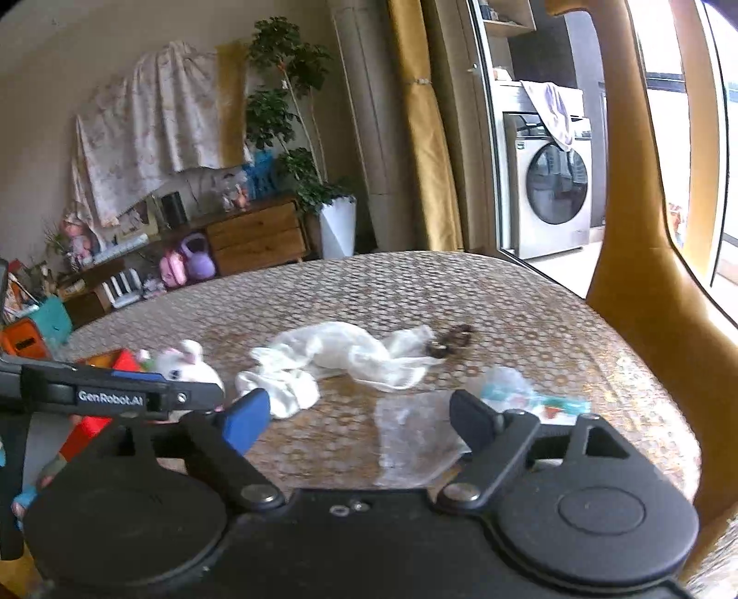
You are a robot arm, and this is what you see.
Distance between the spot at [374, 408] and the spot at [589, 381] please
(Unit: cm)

approx 24.7 centimetres

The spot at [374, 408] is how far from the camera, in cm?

Roughly 36.1 centimetres.

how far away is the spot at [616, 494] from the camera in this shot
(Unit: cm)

Roughly 4.6 centimetres.

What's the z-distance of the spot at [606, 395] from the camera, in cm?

Approximately 29.6 centimetres.

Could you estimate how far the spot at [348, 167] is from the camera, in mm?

Around 1830 millimetres.

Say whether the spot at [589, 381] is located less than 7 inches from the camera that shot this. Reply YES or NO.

NO

